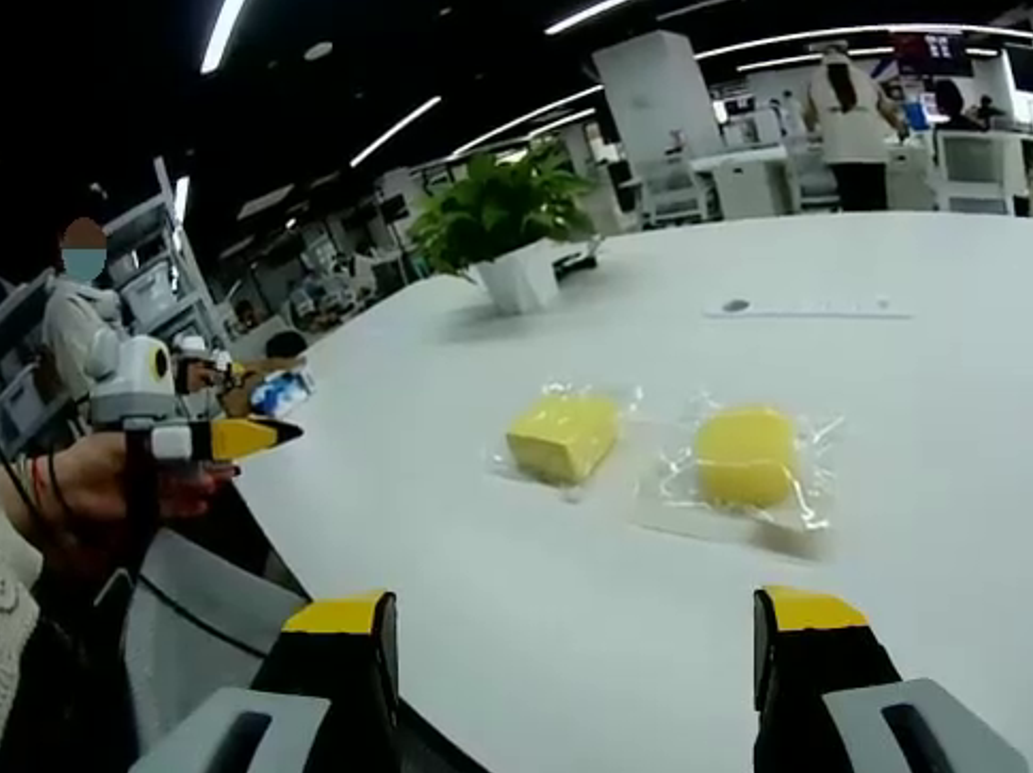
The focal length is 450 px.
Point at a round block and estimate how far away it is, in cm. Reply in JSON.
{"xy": [746, 458], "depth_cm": 29.5}
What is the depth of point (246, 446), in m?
0.240
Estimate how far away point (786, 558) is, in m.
0.254
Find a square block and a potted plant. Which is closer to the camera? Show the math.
Square block: at (563, 437), depth ~ 39.1 cm
Potted plant: at (503, 233), depth ~ 80.3 cm
Comparison: 39.1 < 80.3
Answer: square block
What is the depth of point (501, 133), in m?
5.473
